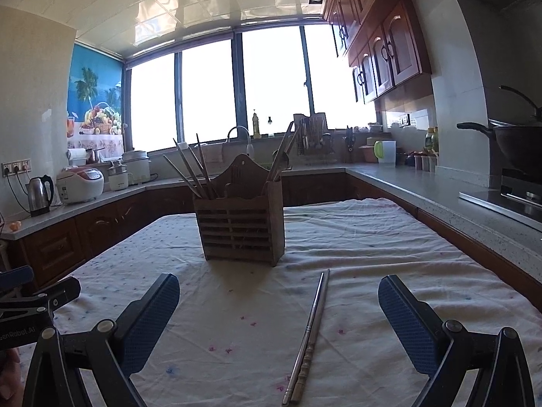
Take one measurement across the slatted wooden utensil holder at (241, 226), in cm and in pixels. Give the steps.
True size: about 18.7 cm
Opposite edges: (235, 158), (241, 260)
Size in pixels = sqrt((241 - 235)^2 + (260 - 158)^2) = 102 px
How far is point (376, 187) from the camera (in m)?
0.895
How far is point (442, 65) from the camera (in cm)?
67.4
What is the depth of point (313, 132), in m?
1.772
